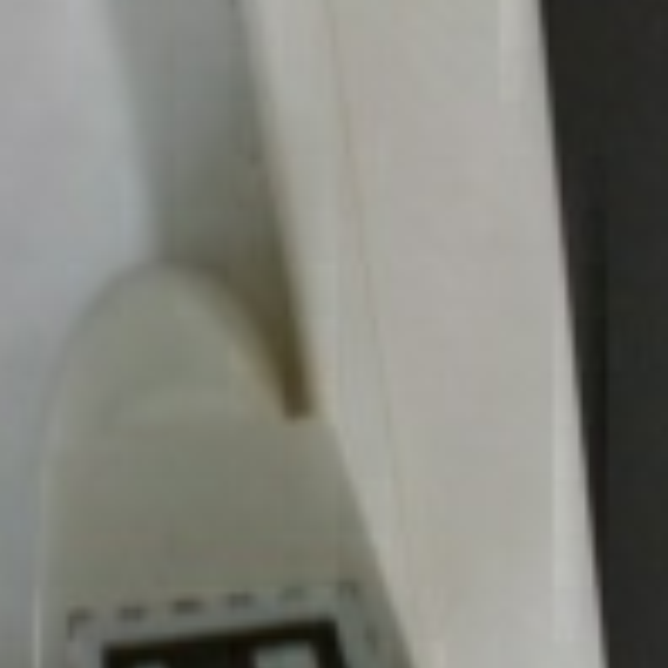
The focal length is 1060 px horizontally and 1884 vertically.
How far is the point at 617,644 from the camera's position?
165 mm

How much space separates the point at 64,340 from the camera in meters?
0.137

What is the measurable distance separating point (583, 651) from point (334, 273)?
42 millimetres

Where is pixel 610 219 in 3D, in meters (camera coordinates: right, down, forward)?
(0.037, -0.009, 0.153)

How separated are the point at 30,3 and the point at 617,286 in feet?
0.271

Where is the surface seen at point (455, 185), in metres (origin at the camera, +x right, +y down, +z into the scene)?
(0.013, -0.009, 0.117)

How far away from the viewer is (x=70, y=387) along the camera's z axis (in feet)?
0.435

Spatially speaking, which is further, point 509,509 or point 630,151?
point 630,151

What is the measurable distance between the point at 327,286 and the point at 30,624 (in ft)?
0.181

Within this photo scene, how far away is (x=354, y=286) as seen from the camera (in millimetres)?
116

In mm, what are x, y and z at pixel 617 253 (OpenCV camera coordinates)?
(38, -6, 154)

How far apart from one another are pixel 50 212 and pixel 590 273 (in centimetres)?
7.4

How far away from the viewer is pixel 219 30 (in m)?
0.134

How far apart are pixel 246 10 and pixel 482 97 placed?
33 mm

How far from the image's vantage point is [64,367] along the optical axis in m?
0.136

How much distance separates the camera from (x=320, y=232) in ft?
0.375

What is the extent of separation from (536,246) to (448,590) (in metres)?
0.024

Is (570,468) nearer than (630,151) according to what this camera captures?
Yes

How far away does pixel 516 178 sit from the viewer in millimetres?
118

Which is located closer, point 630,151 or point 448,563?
point 448,563

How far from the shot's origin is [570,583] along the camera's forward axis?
13.0cm
